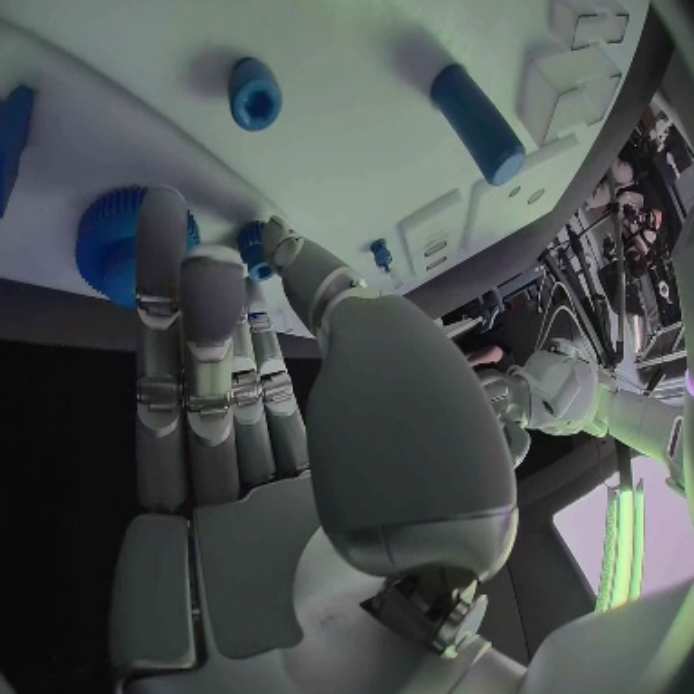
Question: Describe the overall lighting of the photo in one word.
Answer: Dim

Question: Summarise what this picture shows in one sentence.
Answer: A grey robotic hand reaches toward a pale surface with several blue parts on it, with another robotic hand and a cluttered area in the background.

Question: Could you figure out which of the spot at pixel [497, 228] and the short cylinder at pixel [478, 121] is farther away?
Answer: Between the spot at pixel [497, 228] and the short cylinder at pixel [478, 121], the object deeper in the scene is the spot at pixel [497, 228].

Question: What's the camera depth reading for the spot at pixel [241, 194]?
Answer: The spot at pixel [241, 194] lies at roughly 9.3 centimetres from the camera.

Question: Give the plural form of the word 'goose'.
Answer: Geese

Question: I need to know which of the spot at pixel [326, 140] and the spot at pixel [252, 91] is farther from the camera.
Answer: Of the spot at pixel [326, 140] and the spot at pixel [252, 91], the one farther from the camera is the spot at pixel [326, 140].

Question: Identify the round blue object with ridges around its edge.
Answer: It looks like a blue gear.

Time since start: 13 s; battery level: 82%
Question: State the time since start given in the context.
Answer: The time since start is 13 s.

